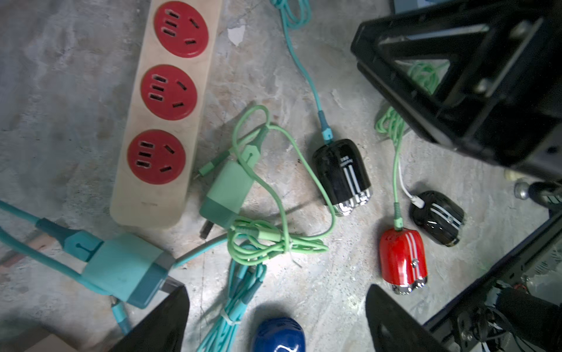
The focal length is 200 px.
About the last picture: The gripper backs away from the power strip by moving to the right.
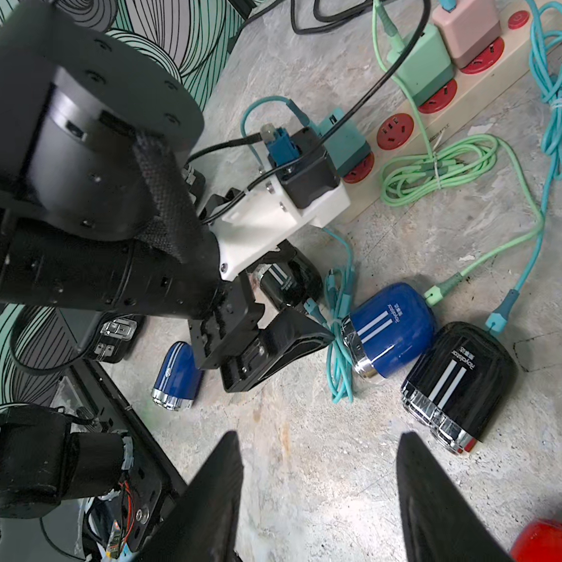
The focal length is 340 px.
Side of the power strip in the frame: right.
